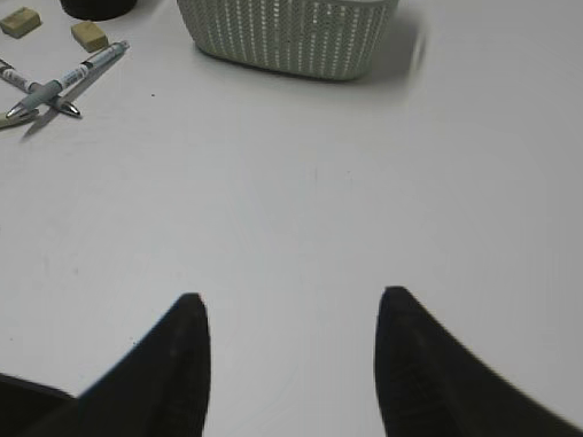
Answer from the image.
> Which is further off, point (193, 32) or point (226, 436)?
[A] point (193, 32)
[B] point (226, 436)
[A] point (193, 32)
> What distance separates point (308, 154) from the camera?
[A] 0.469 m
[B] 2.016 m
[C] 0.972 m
[A] 0.469 m
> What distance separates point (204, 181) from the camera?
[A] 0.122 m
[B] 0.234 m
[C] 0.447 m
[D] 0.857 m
[C] 0.447 m
